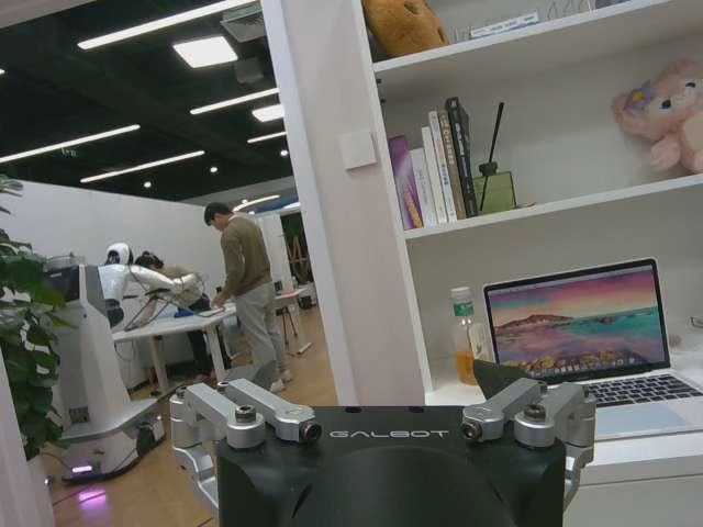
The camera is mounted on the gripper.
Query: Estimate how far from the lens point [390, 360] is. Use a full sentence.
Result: Point [390, 360] appears at a camera distance of 3.8 ft.
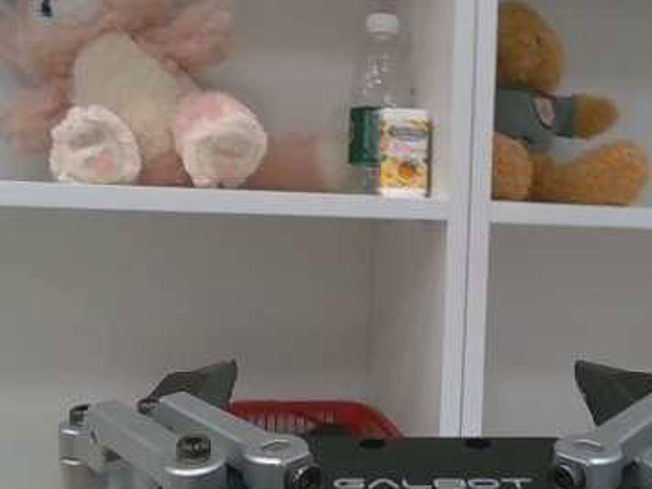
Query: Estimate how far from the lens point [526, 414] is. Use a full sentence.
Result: Point [526, 414] appears at a camera distance of 2.9 ft.
